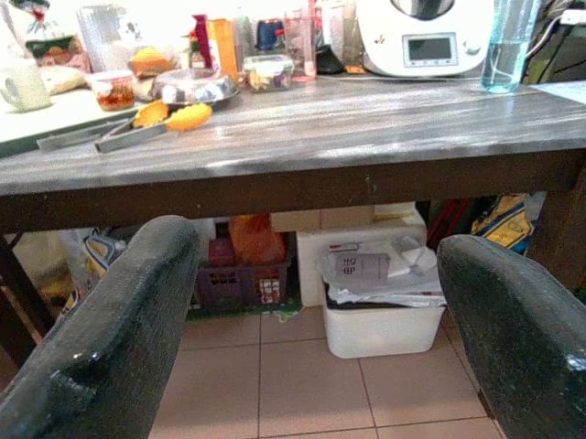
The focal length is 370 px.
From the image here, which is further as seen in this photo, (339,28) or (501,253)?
(339,28)

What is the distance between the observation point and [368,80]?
860mm

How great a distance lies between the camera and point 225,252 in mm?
1110

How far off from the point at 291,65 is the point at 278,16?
246mm

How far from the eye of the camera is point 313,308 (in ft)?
3.975

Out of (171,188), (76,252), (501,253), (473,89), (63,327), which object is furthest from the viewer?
(76,252)

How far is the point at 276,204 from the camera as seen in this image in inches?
19.94

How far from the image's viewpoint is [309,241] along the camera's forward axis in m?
1.053

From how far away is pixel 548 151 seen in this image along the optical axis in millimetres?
484

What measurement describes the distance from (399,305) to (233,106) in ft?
1.995

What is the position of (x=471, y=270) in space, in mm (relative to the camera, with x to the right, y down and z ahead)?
(42, 12, 87)

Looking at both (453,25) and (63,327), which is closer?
(63,327)

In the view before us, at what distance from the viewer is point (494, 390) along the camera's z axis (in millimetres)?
76

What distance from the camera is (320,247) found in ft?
3.484

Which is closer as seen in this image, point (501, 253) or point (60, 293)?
point (501, 253)

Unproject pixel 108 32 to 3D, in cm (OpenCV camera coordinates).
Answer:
(-47.1, -47.2, 94.0)

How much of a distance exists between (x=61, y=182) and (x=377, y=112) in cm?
47.0

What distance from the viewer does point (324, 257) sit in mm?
1013

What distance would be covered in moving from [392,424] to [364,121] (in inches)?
29.05

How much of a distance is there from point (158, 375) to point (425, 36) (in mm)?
909

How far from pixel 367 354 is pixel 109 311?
107.4cm

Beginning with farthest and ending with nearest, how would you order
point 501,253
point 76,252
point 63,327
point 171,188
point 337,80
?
point 76,252 → point 337,80 → point 171,188 → point 501,253 → point 63,327

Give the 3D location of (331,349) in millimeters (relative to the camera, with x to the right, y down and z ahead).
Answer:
(108, 372, 1037)
